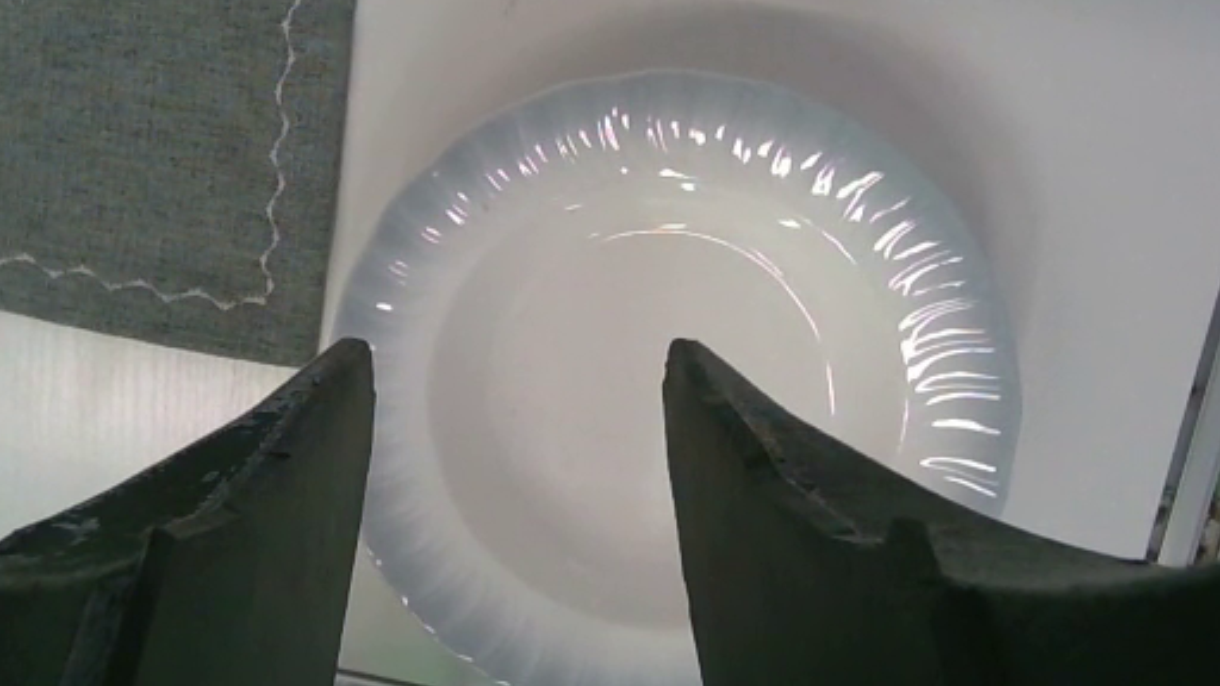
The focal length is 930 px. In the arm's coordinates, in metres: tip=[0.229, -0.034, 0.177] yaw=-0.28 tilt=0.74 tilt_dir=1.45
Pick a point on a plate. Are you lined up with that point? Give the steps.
Plate: at (623, 215)
Spot straight below the gripper: (585, 228)
Error right in the image ≈ 0.012 m
Error up in the image ≈ 0.005 m
Image right, in the arm's axes = (cos(yaw), sin(yaw)) = (cos(-0.28), sin(-0.28)) = (0.961, -0.276)
Image up, in the arm's axes = (-sin(yaw), cos(yaw)) = (0.276, 0.961)
Move = error right · image right + error up · image up = 0.012 · (0.961, -0.276) + 0.005 · (0.276, 0.961) = (0.013, 0.001) m
Goal = tip + move = (0.229, -0.034) + (0.013, 0.001) = (0.242, -0.033) m
Distance to move = √(0.013² + 0.001²) = 0.013 m
Lined up (within 0.02 m)? 0.013 < 0.02, so yes
